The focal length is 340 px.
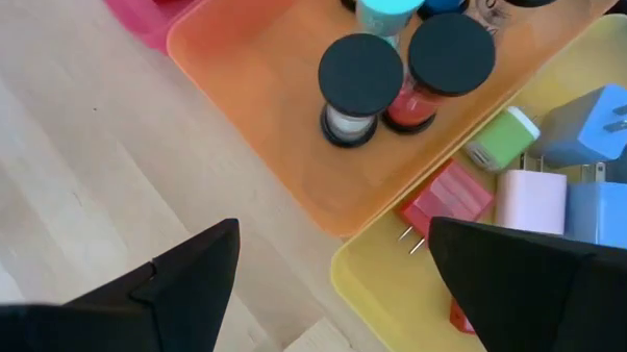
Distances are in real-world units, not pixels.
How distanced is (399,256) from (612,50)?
20.7 centimetres

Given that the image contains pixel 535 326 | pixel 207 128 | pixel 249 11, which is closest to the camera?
pixel 535 326

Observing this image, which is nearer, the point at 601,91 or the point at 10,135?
the point at 601,91

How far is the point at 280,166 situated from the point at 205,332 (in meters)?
0.21

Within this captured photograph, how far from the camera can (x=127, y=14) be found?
30.1 centimetres

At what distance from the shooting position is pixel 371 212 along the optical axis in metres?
0.27

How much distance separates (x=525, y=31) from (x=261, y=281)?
0.993ft

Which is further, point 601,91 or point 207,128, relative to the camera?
point 207,128

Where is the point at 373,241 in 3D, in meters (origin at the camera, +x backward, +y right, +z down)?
(-0.272, 0.048, 0.052)

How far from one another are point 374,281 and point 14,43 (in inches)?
15.24

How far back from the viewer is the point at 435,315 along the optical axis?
264mm

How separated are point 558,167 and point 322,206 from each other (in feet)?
0.61

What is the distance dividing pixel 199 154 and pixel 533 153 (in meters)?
0.27

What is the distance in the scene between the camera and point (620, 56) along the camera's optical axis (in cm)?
23.5

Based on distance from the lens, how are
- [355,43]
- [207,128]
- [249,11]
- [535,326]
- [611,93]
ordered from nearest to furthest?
[535,326] → [355,43] → [611,93] → [249,11] → [207,128]

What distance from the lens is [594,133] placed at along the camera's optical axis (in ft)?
0.72

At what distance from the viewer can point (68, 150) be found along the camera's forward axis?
292 mm

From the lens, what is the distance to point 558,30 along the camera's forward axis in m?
0.28

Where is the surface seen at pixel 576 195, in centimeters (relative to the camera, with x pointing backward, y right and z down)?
(-24.1, 18.6, 1.4)

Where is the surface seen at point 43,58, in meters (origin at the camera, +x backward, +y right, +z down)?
(-0.302, -0.248, -0.107)

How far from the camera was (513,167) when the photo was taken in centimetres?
27.0

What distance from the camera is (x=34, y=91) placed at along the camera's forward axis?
299 millimetres

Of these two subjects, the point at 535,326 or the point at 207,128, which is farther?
the point at 207,128
